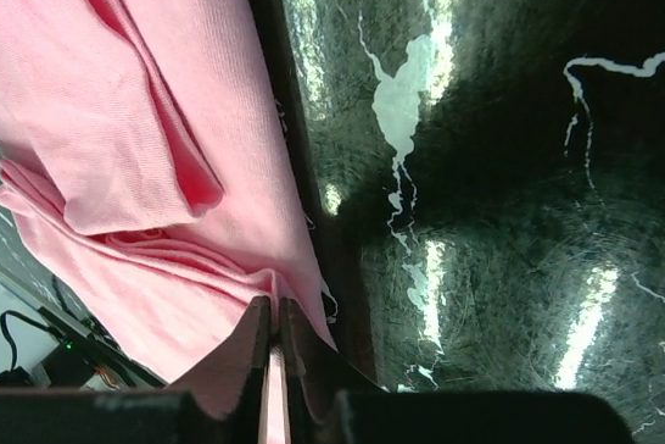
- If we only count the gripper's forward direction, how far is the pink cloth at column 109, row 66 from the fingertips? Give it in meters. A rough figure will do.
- 0.04 m
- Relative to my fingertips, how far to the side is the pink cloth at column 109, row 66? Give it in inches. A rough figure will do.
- 2 in left
